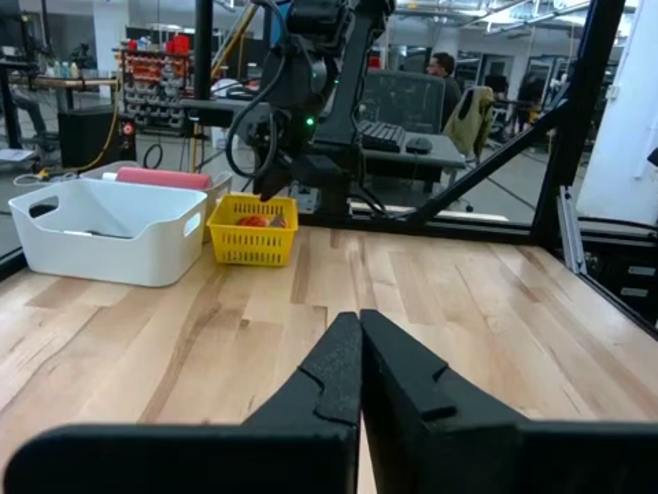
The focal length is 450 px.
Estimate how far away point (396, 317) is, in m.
0.485
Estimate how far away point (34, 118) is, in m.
3.675
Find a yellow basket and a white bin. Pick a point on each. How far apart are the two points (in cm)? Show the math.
Yellow basket: at (258, 246), depth: about 56.7 cm
White bin: at (89, 249), depth: about 48.7 cm
Offset in the image plane: about 17.6 cm
Depth offset = 56.7 - 48.7 = 8.0 cm
Distance = sqrt(offset in the image plane^2 + depth offset^2) = sqrt(17.6^2 + 8.0^2) = 19.3 cm
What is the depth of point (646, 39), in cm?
289.4
